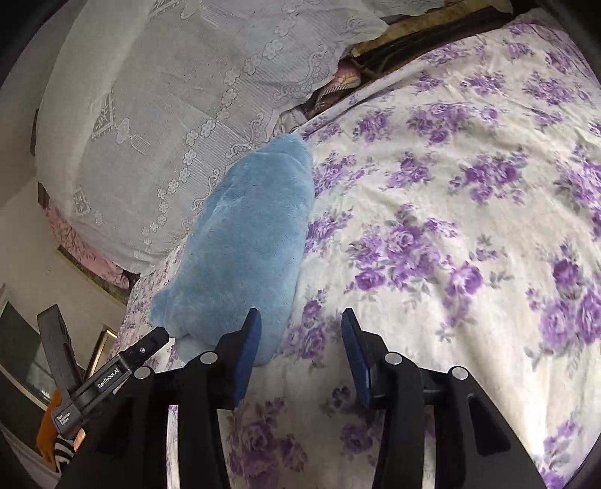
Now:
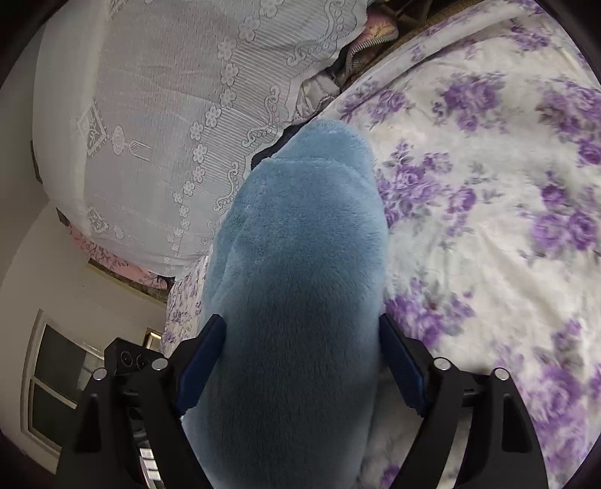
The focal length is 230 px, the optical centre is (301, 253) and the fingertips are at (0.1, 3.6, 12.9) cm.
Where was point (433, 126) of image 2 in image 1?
[351, 142]
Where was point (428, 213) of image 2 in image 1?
[338, 183]
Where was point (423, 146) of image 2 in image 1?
[343, 153]
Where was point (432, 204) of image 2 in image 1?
[341, 180]
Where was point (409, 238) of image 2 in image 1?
[326, 197]
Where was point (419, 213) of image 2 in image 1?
[333, 185]
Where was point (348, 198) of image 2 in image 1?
[293, 174]
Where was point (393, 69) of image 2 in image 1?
[337, 108]
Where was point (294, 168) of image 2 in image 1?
[266, 156]
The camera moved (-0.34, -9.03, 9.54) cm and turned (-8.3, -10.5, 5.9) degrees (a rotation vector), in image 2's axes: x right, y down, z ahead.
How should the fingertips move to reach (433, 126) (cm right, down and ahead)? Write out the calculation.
Same point in image 1: (351, 142)
Lens distortion: too large to triangulate
Estimated depth ≈ 12.4 cm
Right of the camera ≈ 9.3 cm
Down from the camera ≈ -9.0 cm
Offset = (right, down, depth) − fingertips = (9.3, -9.0, 12.4) − (0.1, 3.6, 12.9) = (9.2, -12.6, -0.5) cm
Is that point where the fingertips would close? no
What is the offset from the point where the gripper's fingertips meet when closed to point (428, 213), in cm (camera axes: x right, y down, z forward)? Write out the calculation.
Same point in image 1: (338, 183)
Lens distortion: noticeable, but triangulation still works here
Corrected for the turn = (338, 183) rotated by (8.3, 10.5, -5.9) degrees = (377, 134)
Shift in y = 134 − 213 = -79 px
Pixels from centre = 134 − 253 = -119 px
Depth = (focal length × move down − pixels from centre × move ahead) ÷ shift = (230 × (-9.03) − (-119) × 9.54) ÷ (-79) = (-2076.9 − (-1135.26)) ÷ (-79) = -941.64 ÷ (-79) = 11.9 cm
Right of the camera ≈ 7.5 cm
Down from the camera ≈ -2.4 cm
Offset = (right, down, depth) − fingertips = (7.5, -2.4, 11.9) − (0.1, 3.6, 12.9) = (7.4, -6.0, -1.0) cm
Is that point where the fingertips would close? no
